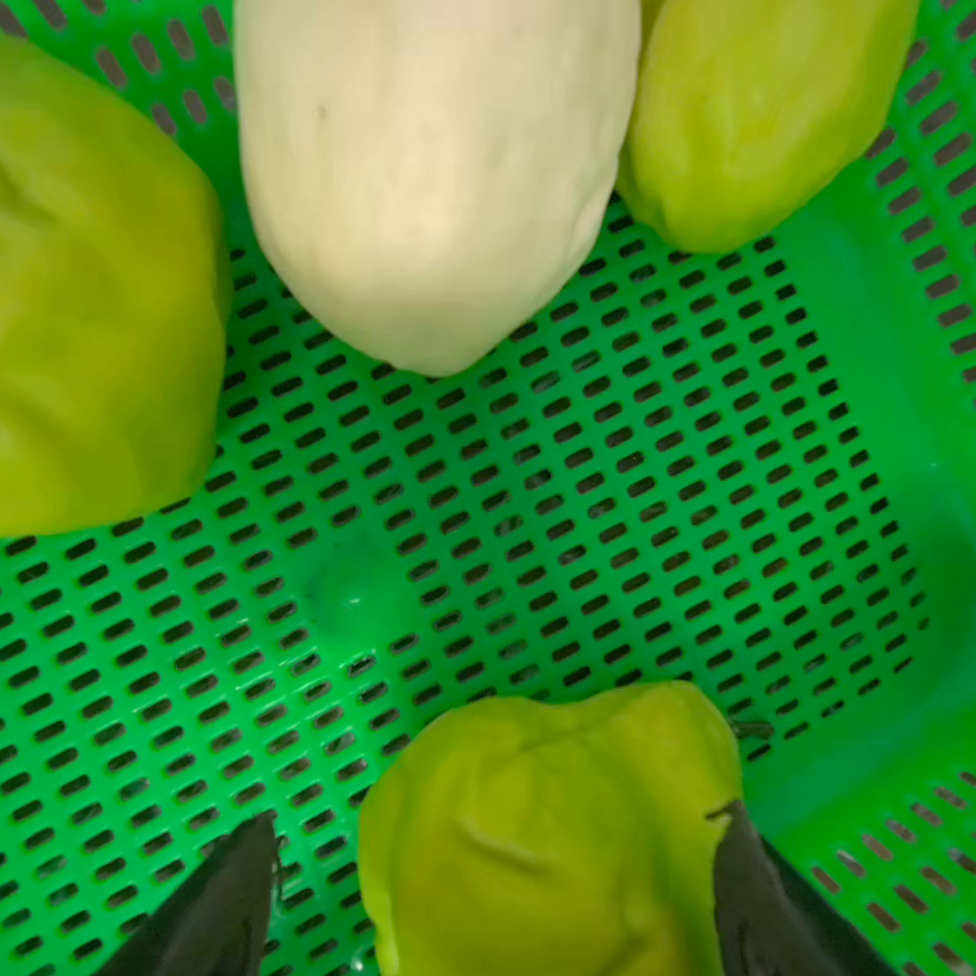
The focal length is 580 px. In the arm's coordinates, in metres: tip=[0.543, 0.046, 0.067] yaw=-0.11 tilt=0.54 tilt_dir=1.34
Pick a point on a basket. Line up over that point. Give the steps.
Basket: at (909, 472)
Where the gripper would land: (492, 845)
Error right in the picture ~ 0.112 m
Error up in the picture ~ 0.066 m
Picture right, in the arm's axes = (cos(yaw), sin(yaw)) = (cos(-0.11), sin(-0.11)) = (0.994, -0.110)
Picture up, in the arm's axes = (-sin(yaw), cos(yaw)) = (0.110, 0.994)
Move = error right * picture right + error up * picture up = 0.112 * (0.994, -0.110) + 0.066 * (0.110, 0.994) = (0.119, 0.053) m
Goal = tip + move = (0.543, 0.046) + (0.119, 0.053) = (0.662, 0.099) m
Distance to move = sqrt(0.119**2 + 0.053**2) = 0.130 m
Lined up before the move (within 0.02 m)? 0.130 >= 0.02, so no
